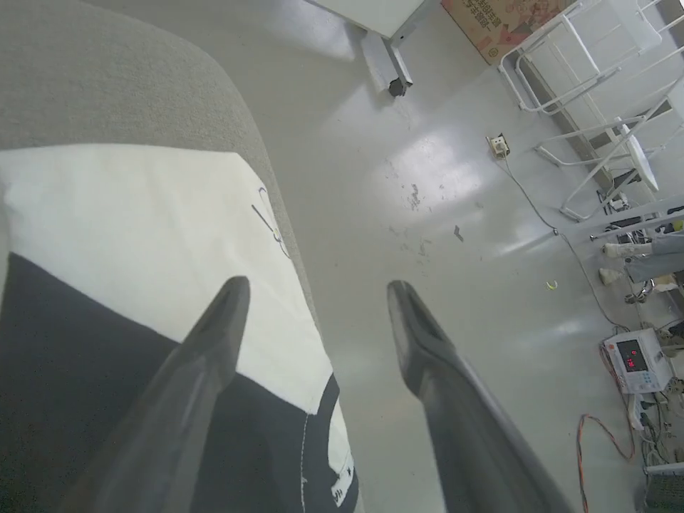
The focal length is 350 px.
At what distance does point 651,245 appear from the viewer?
1.945 meters

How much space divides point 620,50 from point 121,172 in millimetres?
2811

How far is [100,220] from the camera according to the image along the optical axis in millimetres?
143

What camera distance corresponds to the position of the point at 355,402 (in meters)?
0.673

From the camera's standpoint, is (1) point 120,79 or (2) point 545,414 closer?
(1) point 120,79

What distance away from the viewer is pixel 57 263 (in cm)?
12.5

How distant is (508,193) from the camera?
1522mm

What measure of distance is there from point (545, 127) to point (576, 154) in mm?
275

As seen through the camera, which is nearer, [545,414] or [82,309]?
[82,309]

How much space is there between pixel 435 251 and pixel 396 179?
0.758 feet

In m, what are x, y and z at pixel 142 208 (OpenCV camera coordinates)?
(-0.095, -0.023, 0.158)

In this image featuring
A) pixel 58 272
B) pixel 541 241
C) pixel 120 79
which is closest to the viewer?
pixel 58 272

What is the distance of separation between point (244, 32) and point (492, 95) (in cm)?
155.9

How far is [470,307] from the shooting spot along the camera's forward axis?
3.334 feet

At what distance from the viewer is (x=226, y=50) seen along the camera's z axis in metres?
0.748

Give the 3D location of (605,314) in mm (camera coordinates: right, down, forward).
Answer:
(1254, 278, 1779)

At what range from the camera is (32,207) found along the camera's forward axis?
0.410 ft
